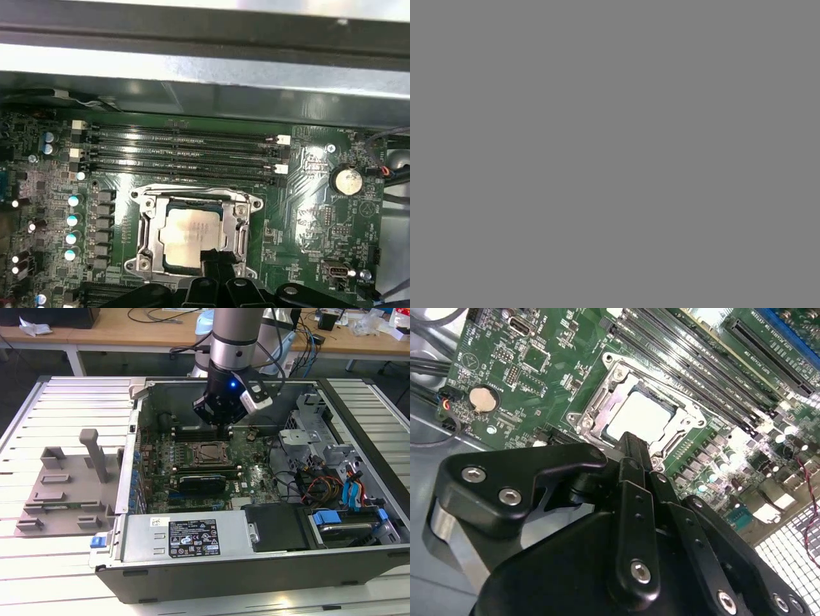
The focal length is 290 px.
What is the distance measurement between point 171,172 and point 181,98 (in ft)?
0.25

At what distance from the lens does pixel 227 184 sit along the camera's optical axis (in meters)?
0.22

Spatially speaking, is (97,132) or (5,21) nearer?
(5,21)

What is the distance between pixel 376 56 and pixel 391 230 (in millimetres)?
216

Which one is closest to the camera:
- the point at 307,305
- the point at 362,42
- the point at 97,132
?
the point at 362,42

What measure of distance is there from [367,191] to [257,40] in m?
0.20

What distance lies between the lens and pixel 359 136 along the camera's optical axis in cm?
22.1

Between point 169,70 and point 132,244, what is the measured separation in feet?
0.60

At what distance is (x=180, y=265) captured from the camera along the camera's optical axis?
217 millimetres

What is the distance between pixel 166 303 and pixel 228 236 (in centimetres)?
11.6

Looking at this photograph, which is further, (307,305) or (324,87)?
(307,305)

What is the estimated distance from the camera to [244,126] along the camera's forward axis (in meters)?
0.22

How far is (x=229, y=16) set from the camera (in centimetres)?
7.2

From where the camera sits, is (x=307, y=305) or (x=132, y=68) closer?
(x=132, y=68)

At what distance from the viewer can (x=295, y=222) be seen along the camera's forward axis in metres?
0.22

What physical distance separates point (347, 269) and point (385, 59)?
7.25 inches

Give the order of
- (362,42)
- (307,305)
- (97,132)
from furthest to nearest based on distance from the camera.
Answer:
(97,132) > (307,305) > (362,42)

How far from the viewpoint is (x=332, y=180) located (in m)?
0.22

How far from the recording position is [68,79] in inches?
5.99

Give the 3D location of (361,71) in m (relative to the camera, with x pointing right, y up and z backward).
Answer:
(0.039, 0.021, -0.072)

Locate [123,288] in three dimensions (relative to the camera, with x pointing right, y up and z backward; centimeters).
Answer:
(-6.3, -10.4, -22.1)

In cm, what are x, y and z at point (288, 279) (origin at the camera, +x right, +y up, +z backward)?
(6.4, -9.8, -22.3)

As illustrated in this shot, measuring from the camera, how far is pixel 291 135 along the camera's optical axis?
8.68 inches
